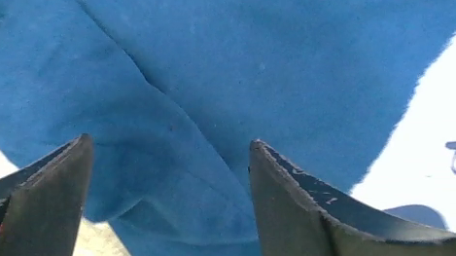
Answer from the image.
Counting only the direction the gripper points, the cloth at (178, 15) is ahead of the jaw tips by 75 mm.
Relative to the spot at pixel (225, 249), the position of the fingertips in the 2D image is higher.
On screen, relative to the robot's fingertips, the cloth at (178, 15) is higher.
